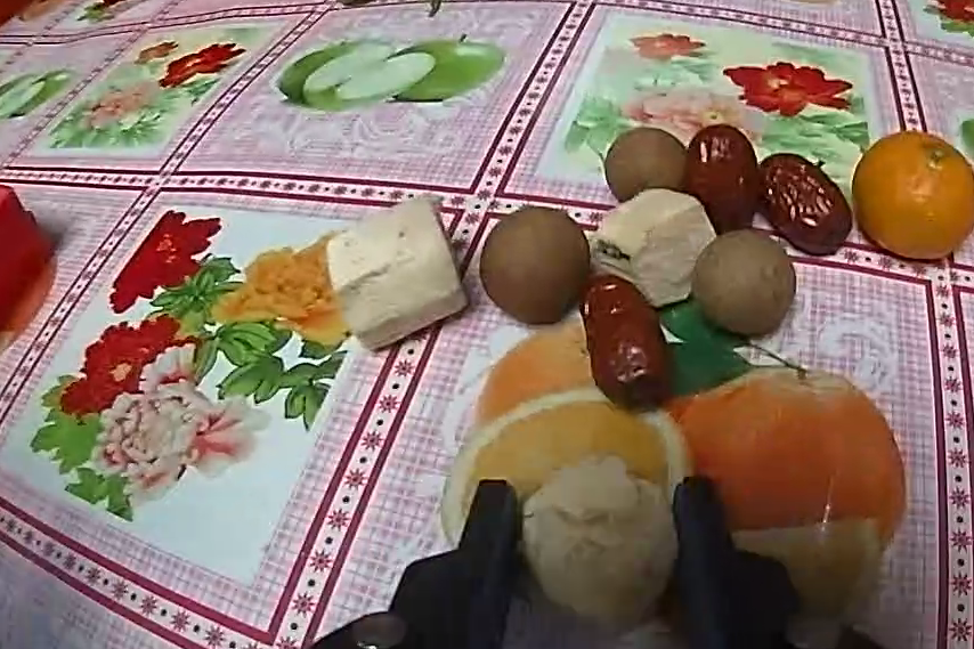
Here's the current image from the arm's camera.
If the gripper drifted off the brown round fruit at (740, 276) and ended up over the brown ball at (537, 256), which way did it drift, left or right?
left
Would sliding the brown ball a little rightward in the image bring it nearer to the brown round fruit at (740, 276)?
yes
